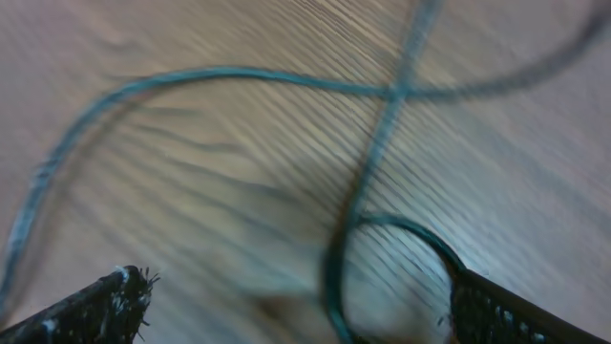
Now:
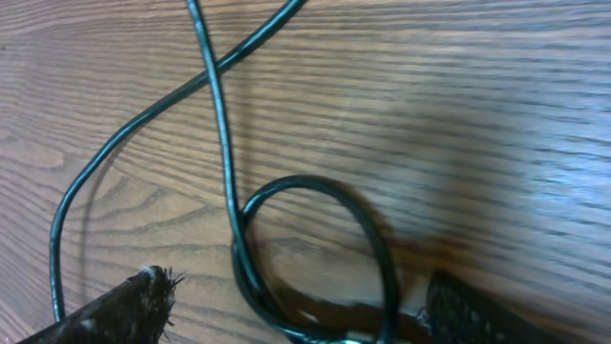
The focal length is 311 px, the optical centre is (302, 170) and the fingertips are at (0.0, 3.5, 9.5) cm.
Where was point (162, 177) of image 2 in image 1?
[244, 137]
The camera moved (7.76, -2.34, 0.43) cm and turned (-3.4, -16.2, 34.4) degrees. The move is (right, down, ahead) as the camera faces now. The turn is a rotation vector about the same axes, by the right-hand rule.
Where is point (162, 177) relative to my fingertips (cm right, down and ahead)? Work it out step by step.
In image 1: (244, 137)
Lens distortion: small
With the camera's turn undone = (244, 137) rotated by (3.4, 16.2, -34.4) degrees = (314, 133)
Disparity in x = 314 - 162 = 152 px
Pixels from centre = 314 - 302 = 12 px
Depth = (focal length · move right - pixels from centre · move ahead) / disparity = (311 · 7.76 - 12 · 0.43) / 152 = (2413.36 - 5.16) / 152 = 2408.2 / 152 = 15.8 cm
Right of the camera = (x - centre x) · depth / focal length = (162 - 302) · 15.8 / 311 = -7.1 cm
Down from the camera = (y - centre y) · depth / focal length = (177 - 170) · 15.8 / 311 = 0.4 cm
From the fingertips = (right, down, depth) - fingertips = (-7.1, 0.4, 15.8) - (0.0, 3.5, 9.5) = (-7.1, -3.1, 6.3) cm
Between the fingers? no
